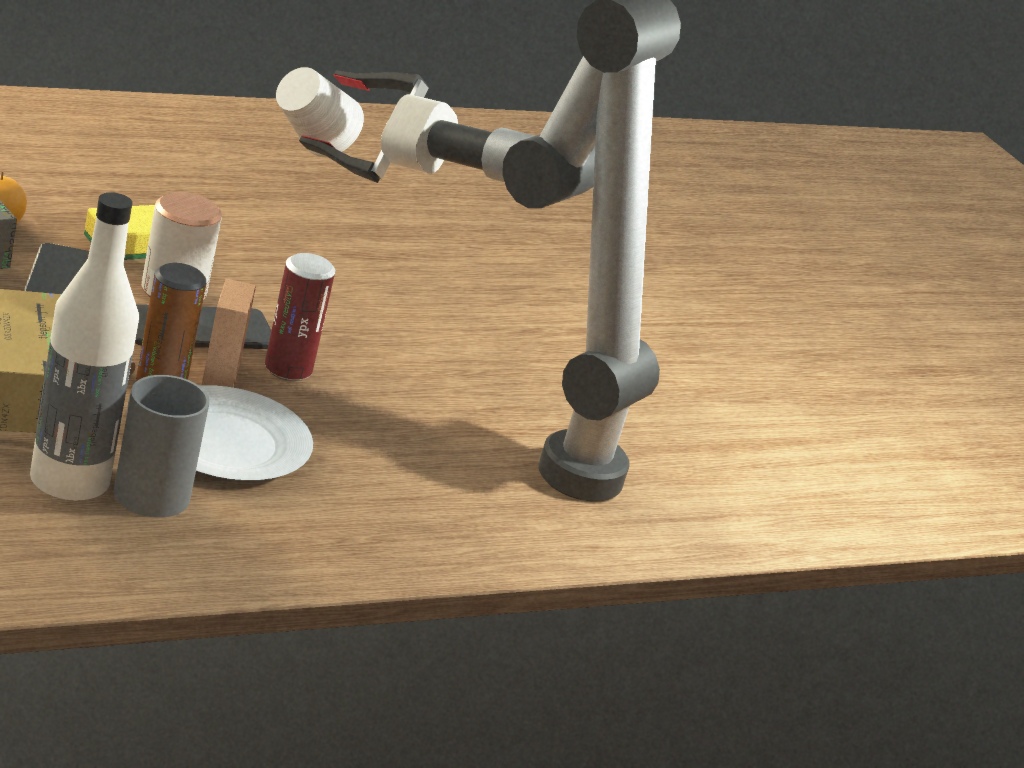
> I'd like the distance from the camera to the mug at (161, 445).
Around 1.92 m
> depth from camera for the spot at pixel (763, 580)
Around 2.15 m
> What's the range from the camera to the can at (172, 321)?
Around 2.10 m
> Range to the cup at (319, 109)?
Around 2.25 m
> If I'm looking through this camera, how far away is the plate at (251, 436)?
Around 2.12 m
